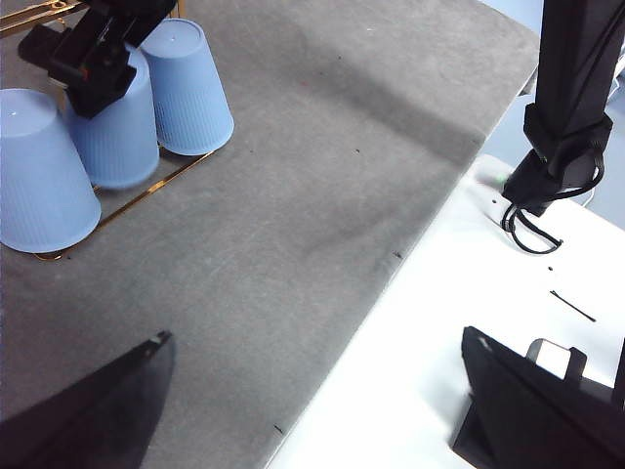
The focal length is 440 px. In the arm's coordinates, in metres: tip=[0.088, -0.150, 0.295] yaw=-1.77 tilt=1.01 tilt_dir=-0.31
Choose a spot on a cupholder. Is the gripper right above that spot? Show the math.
Cupholder: at (146, 191)
Where the gripper would land: below the image
Gap right in the image ≈ -0.144 m
Gap up in the image ≈ 0.273 m
Image right, in the arm's axes = (cos(yaw), sin(yaw)) = (cos(-1.77), sin(-1.77)) = (-0.198, -0.980)
Image up, in the arm's axes = (-sin(yaw), cos(yaw)) = (0.980, -0.198)
Move = gap right × image right + gap up × image up = -0.144 × (-0.198, -0.980) + 0.273 × (0.980, -0.198) = (0.296, 0.087) m
New position = tip + move = (0.088, -0.150) + (0.296, 0.087) = (0.384, -0.063) m
Length of the move = √(0.296² + 0.087²) = 0.309 m
Lined up (within 0.02 m)? 0.309 ≥ 0.02, so no
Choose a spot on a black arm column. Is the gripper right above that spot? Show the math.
Black arm column: at (571, 89)
Where the gripper would land: below the image
Gap right in the image ≈ 0.268 m
Gap up in the image ≈ 0.322 m
Image right, in the arm's axes = (cos(yaw), sin(yaw)) = (cos(-1.77), sin(-1.77)) = (-0.198, -0.980)
Image up, in the arm's axes = (-sin(yaw), cos(yaw)) = (0.980, -0.198)
Move = gap right × image right + gap up × image up = 0.268 × (-0.198, -0.980) + 0.322 × (0.980, -0.198) = (0.262, -0.326) m
New position = tip + move = (0.088, -0.150) + (0.262, -0.326) = (0.350, -0.476) m
Length of the move = √(0.262² + (-0.326)²) = 0.418 m
Lined up (within 0.02 m)? 0.418 ≥ 0.02, so no
